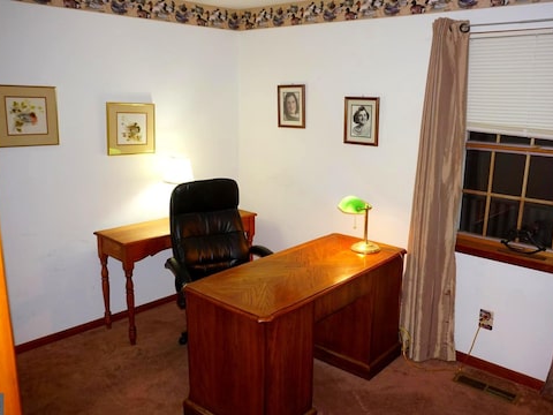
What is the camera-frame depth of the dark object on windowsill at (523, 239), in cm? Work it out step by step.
Edges: (502, 238), (546, 250)
True size parallel to the image plane ≈ 30.3 cm
Size in pixels = √((546 - 502)² + (250 - 238)²) = 46 px
Focal length ≈ 480 px
Distance = focal length × true size / size in pixels = 480 × 30.3 / 46 = 316.2 cm
